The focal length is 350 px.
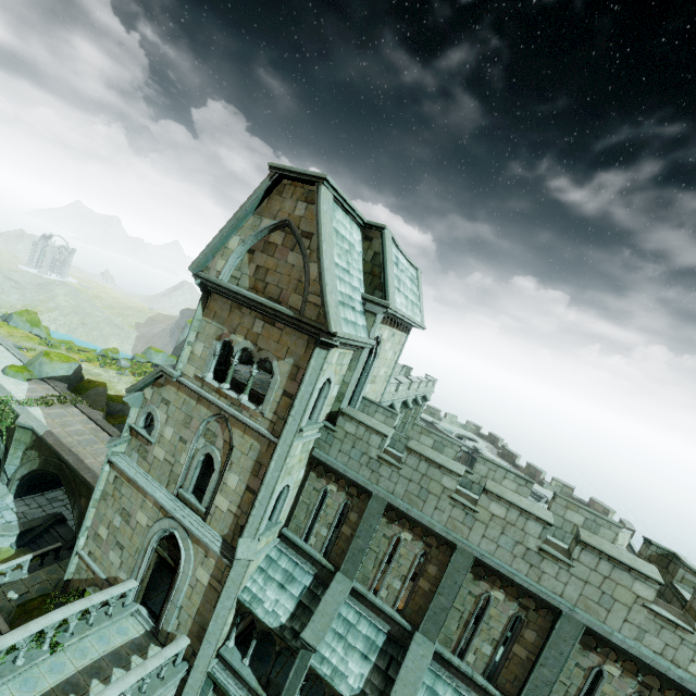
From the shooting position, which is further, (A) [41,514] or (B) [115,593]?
(A) [41,514]

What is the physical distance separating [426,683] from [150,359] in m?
55.0

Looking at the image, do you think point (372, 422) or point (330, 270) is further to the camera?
point (372, 422)

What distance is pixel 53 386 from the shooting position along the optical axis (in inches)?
1065

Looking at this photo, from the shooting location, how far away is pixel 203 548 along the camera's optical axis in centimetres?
1254

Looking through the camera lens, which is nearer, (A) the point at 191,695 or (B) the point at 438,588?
(B) the point at 438,588

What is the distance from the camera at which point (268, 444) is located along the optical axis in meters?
12.0

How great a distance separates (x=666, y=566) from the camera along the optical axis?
11.9 m

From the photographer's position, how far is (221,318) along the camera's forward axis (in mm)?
13273

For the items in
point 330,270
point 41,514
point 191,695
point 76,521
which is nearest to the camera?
point 330,270

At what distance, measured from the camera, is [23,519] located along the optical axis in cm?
2098

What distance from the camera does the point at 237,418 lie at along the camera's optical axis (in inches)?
490

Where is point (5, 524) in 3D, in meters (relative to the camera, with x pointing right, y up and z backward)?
(-19.86, -10.26, -20.20)

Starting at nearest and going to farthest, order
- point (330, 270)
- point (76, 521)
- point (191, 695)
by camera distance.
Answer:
point (330, 270)
point (191, 695)
point (76, 521)

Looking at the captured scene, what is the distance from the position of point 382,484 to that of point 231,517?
553 centimetres

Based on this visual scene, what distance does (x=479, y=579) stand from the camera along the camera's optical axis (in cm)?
1133

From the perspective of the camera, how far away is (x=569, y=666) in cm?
1021

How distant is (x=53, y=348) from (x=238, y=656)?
48.3 metres

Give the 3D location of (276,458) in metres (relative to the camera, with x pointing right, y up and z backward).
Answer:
(-2.40, -3.71, -11.70)

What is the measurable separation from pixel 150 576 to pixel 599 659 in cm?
1537

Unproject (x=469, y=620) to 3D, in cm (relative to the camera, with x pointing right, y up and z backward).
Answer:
(396, -889, -1136)

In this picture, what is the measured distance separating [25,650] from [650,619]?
1822 centimetres

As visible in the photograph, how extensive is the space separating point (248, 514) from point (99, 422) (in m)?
19.0
